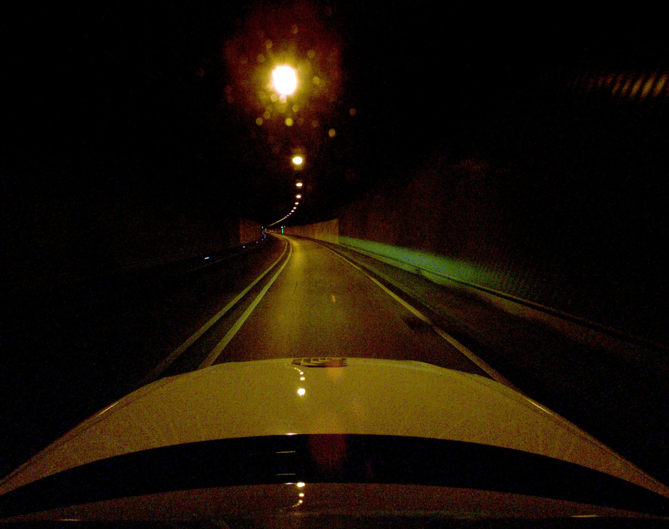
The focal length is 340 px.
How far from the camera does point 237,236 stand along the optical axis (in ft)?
98.3

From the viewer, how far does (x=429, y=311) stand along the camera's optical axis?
6342 mm

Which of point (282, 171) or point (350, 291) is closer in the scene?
point (350, 291)

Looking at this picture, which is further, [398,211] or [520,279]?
[398,211]

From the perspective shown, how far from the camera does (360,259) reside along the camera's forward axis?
16391 millimetres

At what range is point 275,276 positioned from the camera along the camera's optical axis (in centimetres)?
1123

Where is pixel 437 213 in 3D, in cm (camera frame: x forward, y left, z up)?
(891, -269, 132)

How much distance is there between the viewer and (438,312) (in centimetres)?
631

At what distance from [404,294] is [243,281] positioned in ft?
16.3

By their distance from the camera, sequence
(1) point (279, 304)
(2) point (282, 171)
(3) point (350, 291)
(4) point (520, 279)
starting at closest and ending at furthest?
(4) point (520, 279) → (1) point (279, 304) → (3) point (350, 291) → (2) point (282, 171)

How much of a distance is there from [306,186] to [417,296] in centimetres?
1828

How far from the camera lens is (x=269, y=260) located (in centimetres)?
1766

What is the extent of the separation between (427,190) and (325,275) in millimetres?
4173

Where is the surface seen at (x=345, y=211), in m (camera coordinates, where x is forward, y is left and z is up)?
(28.21, -0.93, 4.41)

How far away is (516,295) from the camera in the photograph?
562cm

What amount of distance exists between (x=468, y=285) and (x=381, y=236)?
28.2 ft

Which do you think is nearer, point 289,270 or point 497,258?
point 497,258

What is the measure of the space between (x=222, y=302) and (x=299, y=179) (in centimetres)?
1497

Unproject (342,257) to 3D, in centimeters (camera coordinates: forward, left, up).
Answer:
(1943, -45, 42)

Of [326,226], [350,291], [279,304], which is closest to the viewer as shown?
[279,304]

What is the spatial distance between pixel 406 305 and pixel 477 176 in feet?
9.39

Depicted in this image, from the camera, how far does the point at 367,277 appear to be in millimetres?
10868

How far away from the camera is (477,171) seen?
6.68 meters
